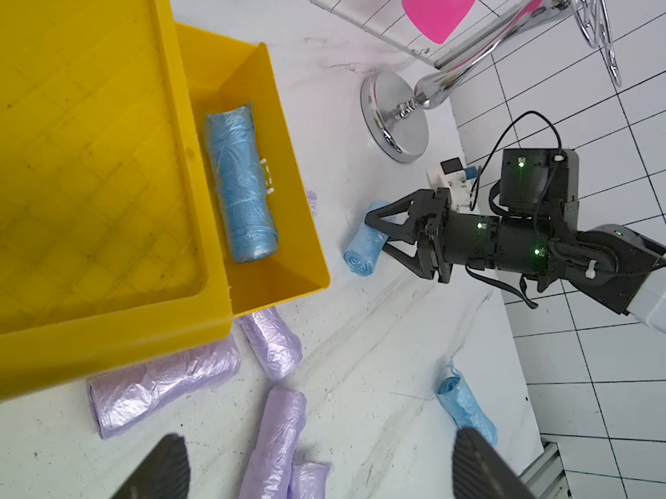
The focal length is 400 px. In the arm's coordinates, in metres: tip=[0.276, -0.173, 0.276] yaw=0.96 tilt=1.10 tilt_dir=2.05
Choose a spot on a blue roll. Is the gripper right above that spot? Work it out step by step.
Blue roll: pixel (229, 131)
Spot straight below the gripper: (54, 429)
Offset right in the image ≈ 0.047 m
Offset up in the image ≈ 0.188 m
Image right, in the arm's axes = (cos(yaw), sin(yaw)) = (cos(0.96), sin(0.96)) = (0.574, 0.819)
Image up, in the arm's axes = (-sin(yaw), cos(yaw)) = (-0.819, 0.574)
Move = offset right * image right + offset up * image up = 0.047 * (0.574, 0.819) + 0.188 * (-0.819, 0.574) = (-0.127, 0.146) m
New position = tip + move = (0.276, -0.173) + (-0.127, 0.146) = (0.149, -0.027) m
Length of the move = sqrt((-0.127)^2 + 0.146^2) = 0.194 m
Lined up (within 0.02 m)? 0.194 >= 0.02, so no
